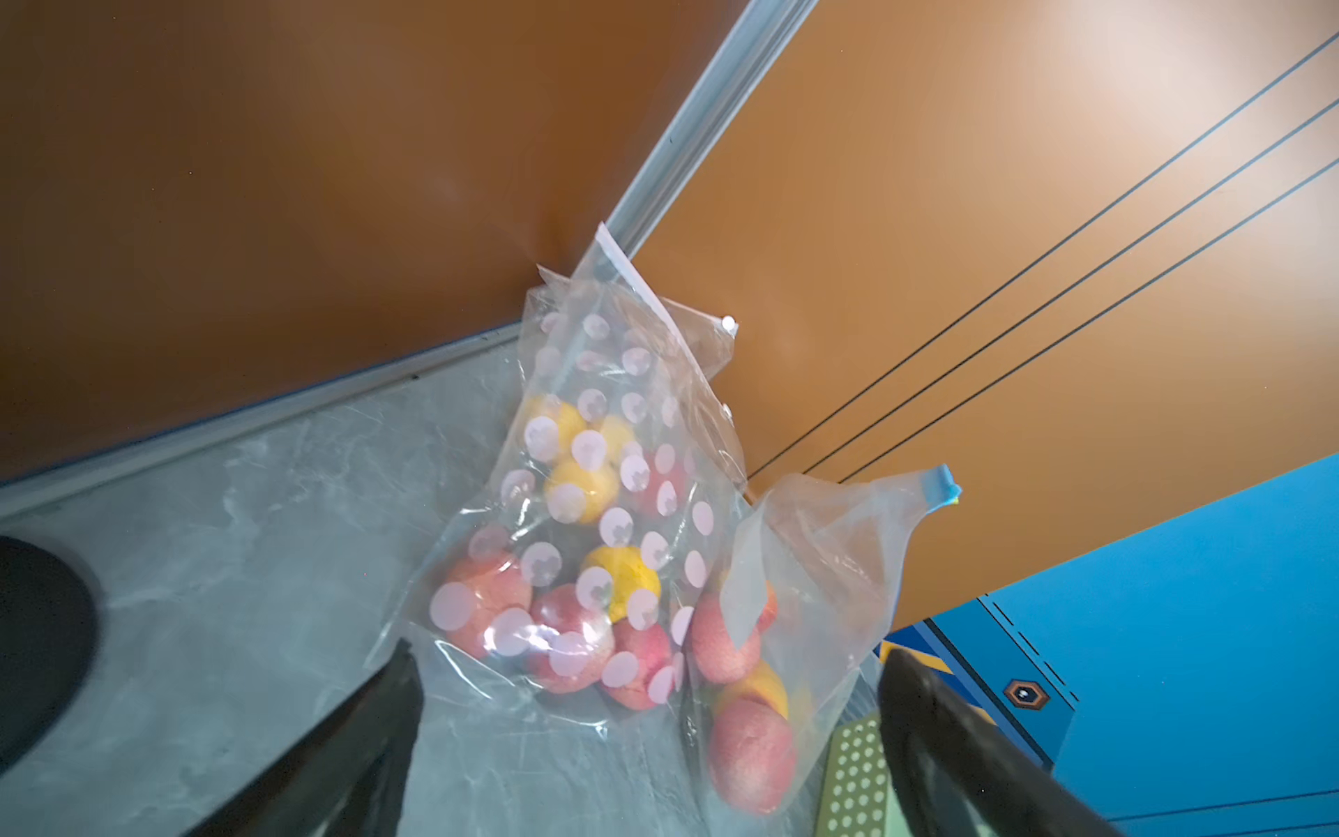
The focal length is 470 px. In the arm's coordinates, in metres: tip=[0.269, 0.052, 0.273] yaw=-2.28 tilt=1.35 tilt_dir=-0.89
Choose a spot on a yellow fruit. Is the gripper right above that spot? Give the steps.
Yellow fruit: at (621, 559)
Where the gripper would land: (334, 836)
Offset right in the image ~ 0.102 m
Offset up in the image ~ 0.139 m
Image right, in the arm's axes = (cos(yaw), sin(yaw)) = (cos(-2.28), sin(-2.28)) = (-0.651, -0.759)
Image up, in the arm's axes = (-sin(yaw), cos(yaw)) = (0.759, -0.651)
Move = offset right * image right + offset up * image up = 0.102 * (-0.651, -0.759) + 0.139 * (0.759, -0.651) = (0.039, -0.168) m
New position = tip + move = (0.269, 0.052) + (0.039, -0.168) = (0.308, -0.116) m
Length of the move = sqrt(0.039**2 + (-0.168)**2) = 0.172 m
Lined up (within 0.02 m)? 0.172 >= 0.02, so no
